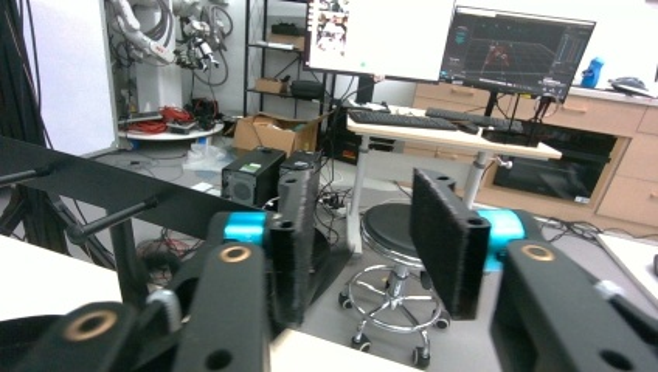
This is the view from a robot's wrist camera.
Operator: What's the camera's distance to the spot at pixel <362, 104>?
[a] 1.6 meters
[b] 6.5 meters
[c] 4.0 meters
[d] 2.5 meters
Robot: a
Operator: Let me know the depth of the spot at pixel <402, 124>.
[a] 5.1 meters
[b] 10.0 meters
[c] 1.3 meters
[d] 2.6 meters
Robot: c
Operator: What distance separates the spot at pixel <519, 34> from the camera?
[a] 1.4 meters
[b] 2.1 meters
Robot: a
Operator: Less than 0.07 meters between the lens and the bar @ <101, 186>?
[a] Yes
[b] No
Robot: b
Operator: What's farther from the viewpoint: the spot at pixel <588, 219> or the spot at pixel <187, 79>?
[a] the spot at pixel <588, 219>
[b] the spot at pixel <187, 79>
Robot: b
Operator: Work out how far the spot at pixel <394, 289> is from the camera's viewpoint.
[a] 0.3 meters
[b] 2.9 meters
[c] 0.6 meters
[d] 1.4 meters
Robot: d
